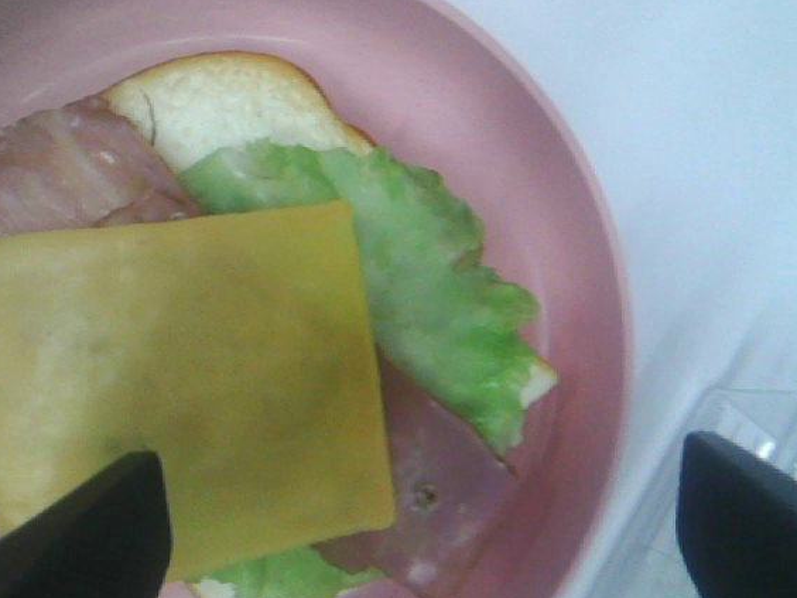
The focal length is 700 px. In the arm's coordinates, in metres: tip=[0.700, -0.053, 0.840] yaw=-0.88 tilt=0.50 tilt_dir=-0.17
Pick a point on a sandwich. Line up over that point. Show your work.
Sandwich: pixel (297, 269)
Going straight down, the gripper lands at: (337, 437)
Gap right in the picture ~ -0.009 m
Gap up in the picture ~ 0.037 m
Picture right, in the arm's axes = (cos(yaw), sin(yaw)) = (cos(-0.88), sin(-0.88)) = (0.637, -0.771)
Picture up, in the arm's axes = (-sin(yaw), cos(yaw)) = (0.771, 0.637)
Move = gap right * picture right + gap up * picture up = -0.009 * (0.637, -0.771) + 0.037 * (0.771, 0.637) = (0.023, 0.031) m
Target = tip + move = (0.700, -0.053) + (0.023, 0.031) = (0.723, -0.022) m
Distance to move = sqrt(0.023**2 + 0.031**2) = 0.039 m
Lined up to begin with (within 0.02 m)? 0.039 >= 0.02, so no
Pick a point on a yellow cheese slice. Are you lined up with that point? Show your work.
Yellow cheese slice: pixel (207, 341)
Going straight down, the gripper lands at: (337, 437)
Gap right in the picture ~ -0.028 m
Gap up in the picture ~ 0.022 m
Picture right, in the arm's axes = (cos(yaw), sin(yaw)) = (cos(-0.88), sin(-0.88)) = (0.637, -0.771)
Picture up, in the arm's axes = (-sin(yaw), cos(yaw)) = (0.771, 0.637)
Move = gap right * picture right + gap up * picture up = -0.028 * (0.637, -0.771) + 0.022 * (0.771, 0.637) = (-0.001, 0.036) m
Target = tip + move = (0.700, -0.053) + (-0.001, 0.036) = (0.699, -0.017) m
Distance to move = sqrt((-0.001)**2 + 0.036**2) = 0.036 m
Lined up (within 0.02 m)? 0.036 >= 0.02, so no
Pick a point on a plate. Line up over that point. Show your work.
Plate: pixel (402, 64)
Going straight down, the gripper lands at: (337, 437)
Gap right in the picture ~ 0.025 m
Gap up in the picture ~ 0.093 m
Picture right, in the arm's axes = (cos(yaw), sin(yaw)) = (cos(-0.88), sin(-0.88)) = (0.637, -0.771)
Picture up, in the arm's axes = (-sin(yaw), cos(yaw)) = (0.771, 0.637)
Move = gap right * picture right + gap up * picture up = 0.025 * (0.637, -0.771) + 0.093 * (0.771, 0.637) = (0.088, 0.040) m
Target = tip + move = (0.700, -0.053) + (0.088, 0.040) = (0.788, -0.013) m
Distance to move = sqrt(0.088**2 + 0.040**2) = 0.097 m
Lined up to begin with (within 0.02 m)? 0.097 >= 0.02, so no
